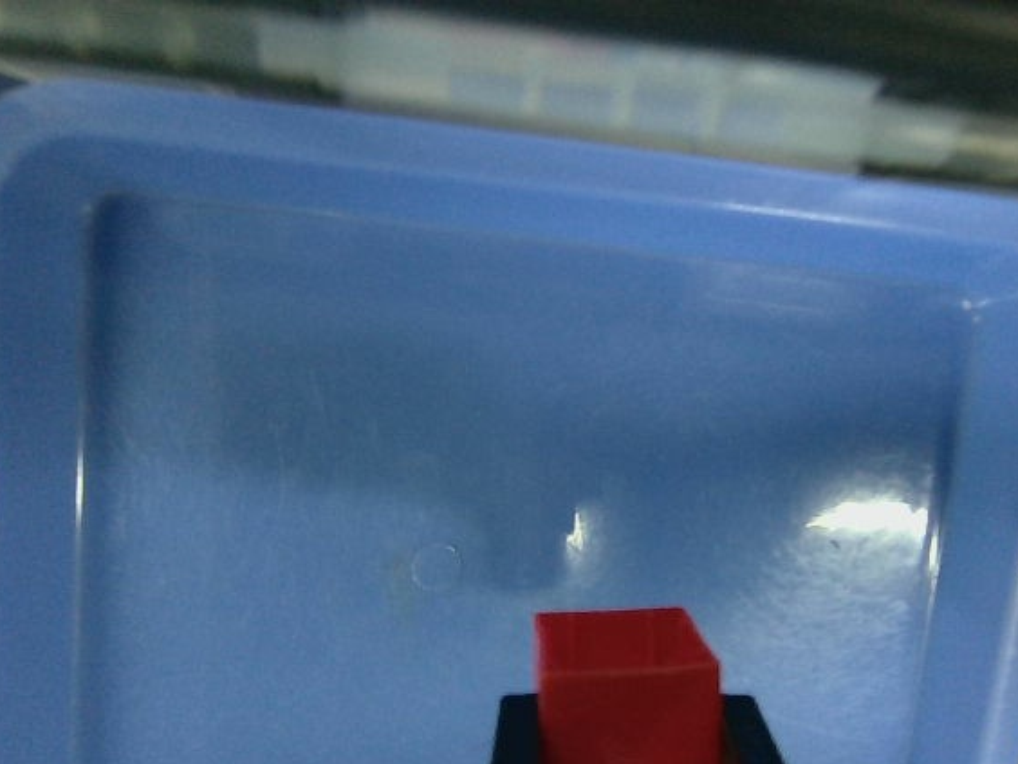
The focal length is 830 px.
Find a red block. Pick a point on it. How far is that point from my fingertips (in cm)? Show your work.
Where the fingertips would meet: pixel (636, 736), depth ~ 16.0 cm
Red block: pixel (629, 678), depth ~ 14.4 cm
Ahead = object depth - fingertip depth = 14.4 - 16.0 = -1.6 cm
Right of the fingertips ~ -0.2 cm
Down from the fingertips ~ -1.6 cm
Straight-line distance = sqrt(ahead**2 + right**2 + down**2) = sqrt((-1.6)**2 + (-0.2)**2 + (-1.6)**2) = 2.3 cm
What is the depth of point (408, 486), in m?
0.244
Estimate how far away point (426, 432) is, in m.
0.242
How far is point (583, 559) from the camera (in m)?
0.254
